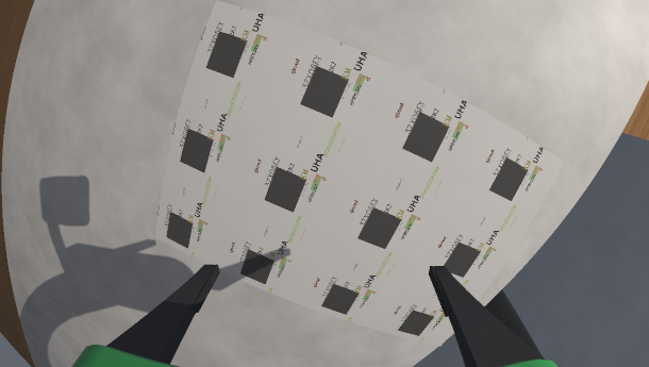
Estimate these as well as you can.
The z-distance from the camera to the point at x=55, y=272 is 0.30 m.
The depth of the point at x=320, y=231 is 0.23 m.
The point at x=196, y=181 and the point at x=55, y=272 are 0.32 m apart.
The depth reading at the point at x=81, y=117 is 0.22 m.
